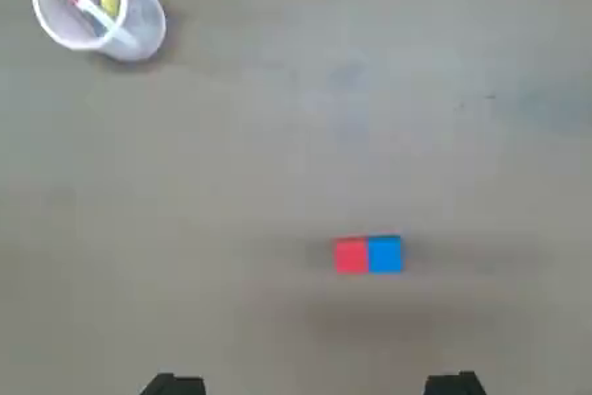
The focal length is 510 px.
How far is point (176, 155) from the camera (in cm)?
57.8
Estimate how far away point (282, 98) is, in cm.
56.3
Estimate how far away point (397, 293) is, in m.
0.588
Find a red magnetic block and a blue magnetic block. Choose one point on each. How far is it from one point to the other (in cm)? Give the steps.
Red magnetic block: at (352, 250), depth: about 54.8 cm
Blue magnetic block: at (383, 249), depth: about 54.2 cm
Gap in the image plane: about 3.4 cm
Depth gap = 54.8 - 54.2 = 0.6 cm
Straight-line distance = sqrt(gap in the image plane^2 + depth gap^2) = sqrt(3.4^2 + 0.6^2) = 3.5 cm
